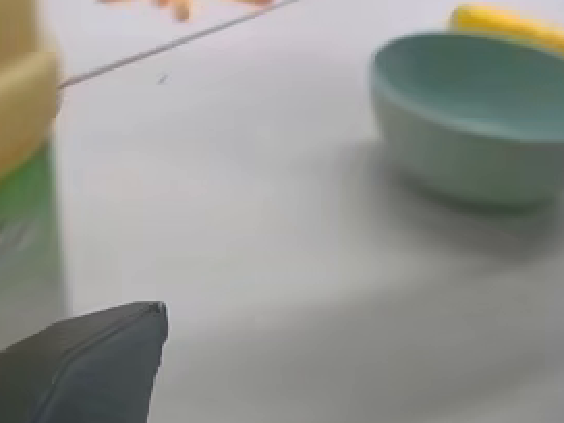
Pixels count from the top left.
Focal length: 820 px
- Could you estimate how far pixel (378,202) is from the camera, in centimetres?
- 40.4 cm
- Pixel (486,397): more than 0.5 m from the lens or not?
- no
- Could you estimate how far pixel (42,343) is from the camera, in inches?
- 3.3 in
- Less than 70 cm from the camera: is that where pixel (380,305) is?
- yes
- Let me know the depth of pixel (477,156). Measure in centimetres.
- 35.8 cm
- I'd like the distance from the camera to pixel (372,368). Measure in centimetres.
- 30.5 cm
